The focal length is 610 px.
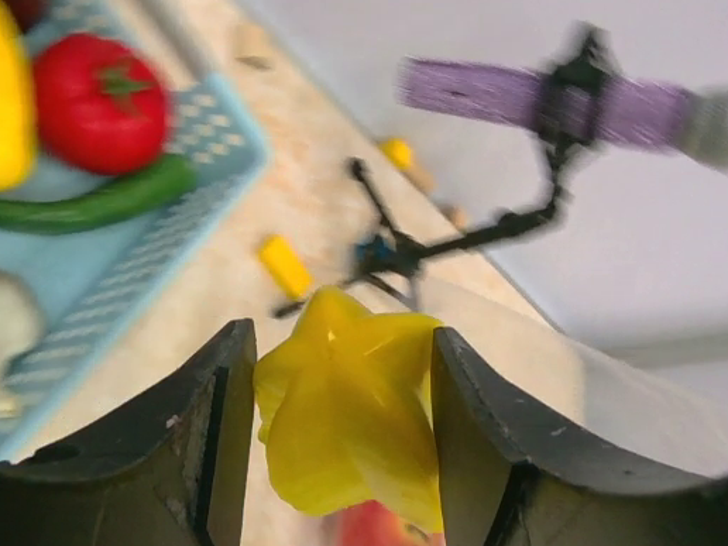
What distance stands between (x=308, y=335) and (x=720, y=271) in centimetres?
78.5

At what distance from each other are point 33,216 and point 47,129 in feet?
0.157

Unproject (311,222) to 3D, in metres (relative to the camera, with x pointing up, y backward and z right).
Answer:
(0.045, -0.538, -0.047)

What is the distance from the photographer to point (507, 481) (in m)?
0.076

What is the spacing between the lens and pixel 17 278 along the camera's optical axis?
0.320 metres

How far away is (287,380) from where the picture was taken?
0.466 ft

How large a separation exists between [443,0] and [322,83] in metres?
0.150

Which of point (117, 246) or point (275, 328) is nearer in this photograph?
point (117, 246)

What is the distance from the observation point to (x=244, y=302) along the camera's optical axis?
459 mm

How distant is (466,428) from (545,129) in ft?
1.093

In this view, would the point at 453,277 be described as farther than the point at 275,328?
Yes

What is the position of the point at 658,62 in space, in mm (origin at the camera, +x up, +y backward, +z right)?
(185, -540, 259)

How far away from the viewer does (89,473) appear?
0.060 m

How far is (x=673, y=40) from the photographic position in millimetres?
518

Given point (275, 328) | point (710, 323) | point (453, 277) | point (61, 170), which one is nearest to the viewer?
point (61, 170)

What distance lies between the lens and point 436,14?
53.9 centimetres

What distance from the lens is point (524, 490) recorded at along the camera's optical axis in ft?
0.226

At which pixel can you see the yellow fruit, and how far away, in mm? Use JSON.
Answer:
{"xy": [353, 439], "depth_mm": 134}
